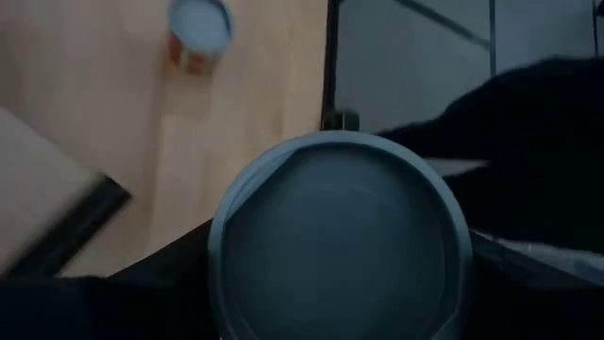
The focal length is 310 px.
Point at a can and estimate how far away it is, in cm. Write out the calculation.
Pixel: (200, 20)
Edge pixels: (169, 37), (232, 37)
Size in the image = 232 - 169 = 63 px
Actual size ≈ 6.1 cm
Distance from the camera = focal length × actual size / size in the image = 310 × 6.1 / 63 = 30.0 cm
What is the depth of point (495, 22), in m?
2.127
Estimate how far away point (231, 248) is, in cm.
8.4
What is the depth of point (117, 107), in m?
0.304
